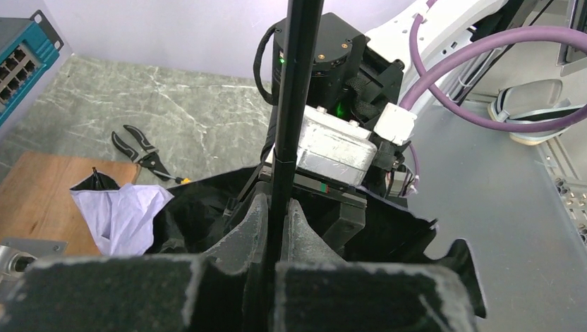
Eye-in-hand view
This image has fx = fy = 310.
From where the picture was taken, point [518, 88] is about 0.767 meters away.
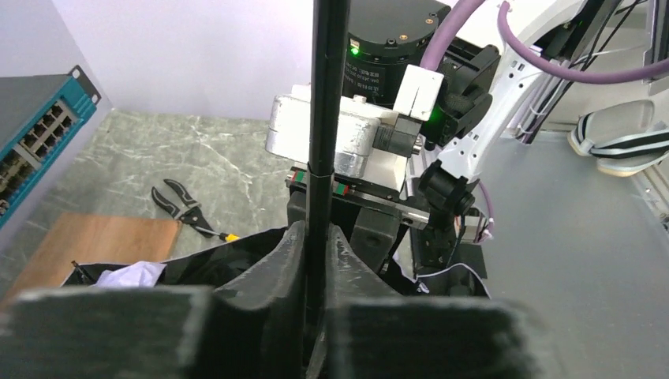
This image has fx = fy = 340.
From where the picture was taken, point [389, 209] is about 0.174 meters away.
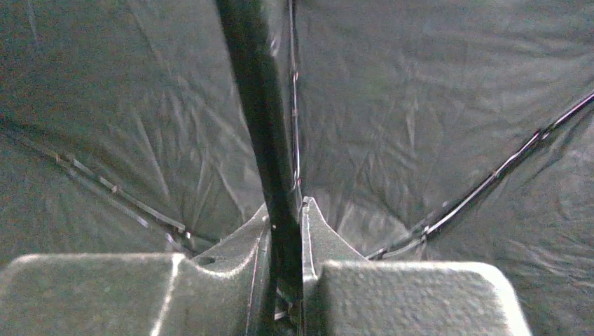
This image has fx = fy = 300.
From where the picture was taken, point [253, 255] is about 0.080 meters away.
